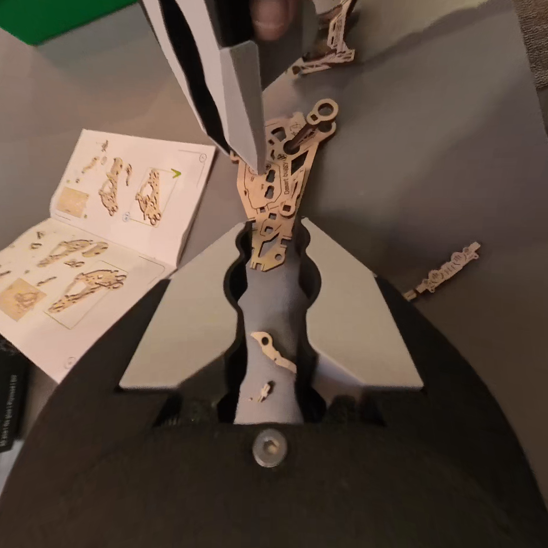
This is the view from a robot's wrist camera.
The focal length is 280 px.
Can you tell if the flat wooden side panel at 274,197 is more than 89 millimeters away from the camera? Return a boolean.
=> true
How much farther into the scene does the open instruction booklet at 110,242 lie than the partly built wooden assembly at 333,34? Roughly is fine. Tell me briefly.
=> That's about 64 millimeters.
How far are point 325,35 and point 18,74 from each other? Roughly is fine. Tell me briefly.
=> I get 398 millimeters.
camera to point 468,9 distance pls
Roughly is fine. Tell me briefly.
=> 137 millimeters.
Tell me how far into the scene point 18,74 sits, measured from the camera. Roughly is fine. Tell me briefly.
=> Roughly 328 millimeters from the viewpoint.
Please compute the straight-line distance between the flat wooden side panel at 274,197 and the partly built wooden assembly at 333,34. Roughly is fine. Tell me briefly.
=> That's roughly 105 millimeters.
